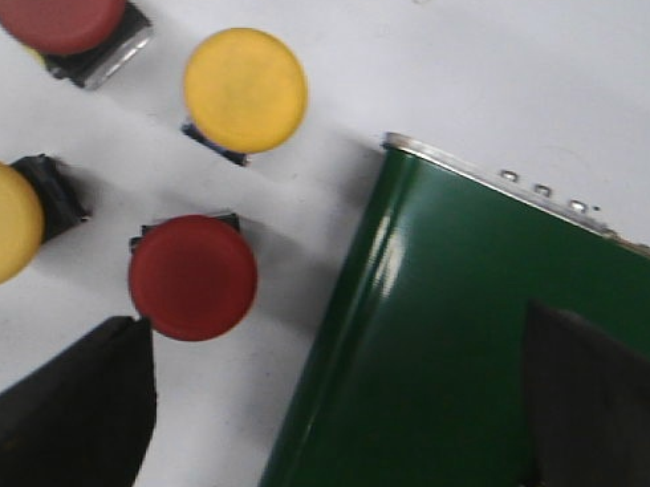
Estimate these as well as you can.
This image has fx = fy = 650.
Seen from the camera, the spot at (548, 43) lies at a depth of 11.4 inches.
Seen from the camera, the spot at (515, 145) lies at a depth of 11.4 inches.
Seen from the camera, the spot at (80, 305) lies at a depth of 10.4 inches.
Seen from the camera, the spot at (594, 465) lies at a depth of 3.6 inches.
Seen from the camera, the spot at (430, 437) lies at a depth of 8.8 inches.
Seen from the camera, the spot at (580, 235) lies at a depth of 8.9 inches.
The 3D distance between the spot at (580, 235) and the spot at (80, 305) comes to 7.6 inches.
